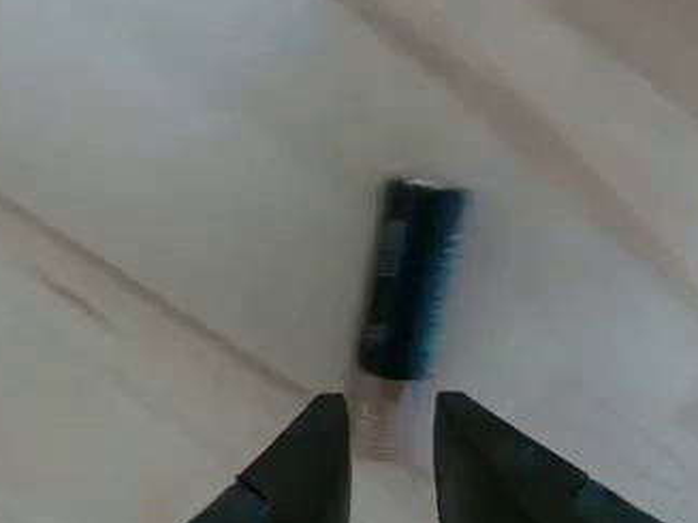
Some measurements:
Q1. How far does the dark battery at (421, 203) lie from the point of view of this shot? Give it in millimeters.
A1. About 112 mm from the camera.

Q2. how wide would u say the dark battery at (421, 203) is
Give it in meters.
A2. It's about 0.013 m across.

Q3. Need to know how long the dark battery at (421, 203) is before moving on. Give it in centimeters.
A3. Maybe 3.4 cm.

